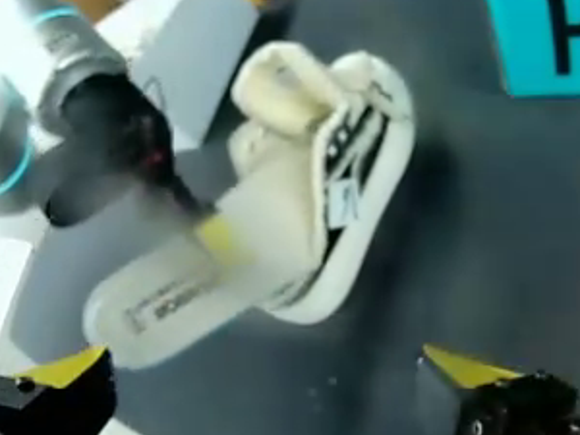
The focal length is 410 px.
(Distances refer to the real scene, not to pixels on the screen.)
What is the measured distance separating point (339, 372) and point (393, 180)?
162 mm

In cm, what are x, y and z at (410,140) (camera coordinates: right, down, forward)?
(10.6, -6.7, 34.4)

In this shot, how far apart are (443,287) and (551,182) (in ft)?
0.394

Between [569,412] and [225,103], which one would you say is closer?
[569,412]

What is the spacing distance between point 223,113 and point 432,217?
13.50 inches

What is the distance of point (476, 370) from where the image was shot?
83 millimetres

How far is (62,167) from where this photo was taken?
248mm

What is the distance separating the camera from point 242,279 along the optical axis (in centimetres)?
26.7

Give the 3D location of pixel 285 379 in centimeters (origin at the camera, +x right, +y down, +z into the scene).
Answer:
(-0.3, 13.2, 31.6)

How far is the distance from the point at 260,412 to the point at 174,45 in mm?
450

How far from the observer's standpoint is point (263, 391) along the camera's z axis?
32.0 centimetres

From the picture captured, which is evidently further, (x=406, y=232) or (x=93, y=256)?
(x=93, y=256)

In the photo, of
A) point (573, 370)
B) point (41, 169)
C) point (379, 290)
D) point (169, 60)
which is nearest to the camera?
point (573, 370)

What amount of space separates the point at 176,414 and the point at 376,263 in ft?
0.769

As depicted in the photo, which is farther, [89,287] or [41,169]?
[89,287]

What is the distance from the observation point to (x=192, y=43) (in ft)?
1.710

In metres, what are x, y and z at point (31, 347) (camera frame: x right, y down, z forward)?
(-0.422, 0.217, 0.555)

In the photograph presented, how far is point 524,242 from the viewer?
0.266 m

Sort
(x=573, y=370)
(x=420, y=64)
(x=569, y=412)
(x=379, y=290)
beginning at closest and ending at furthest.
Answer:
(x=569, y=412), (x=573, y=370), (x=379, y=290), (x=420, y=64)

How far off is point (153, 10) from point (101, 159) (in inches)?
22.36

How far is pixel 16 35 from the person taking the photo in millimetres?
276

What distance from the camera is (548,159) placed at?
0.281 meters

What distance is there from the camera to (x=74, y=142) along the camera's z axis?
0.830ft
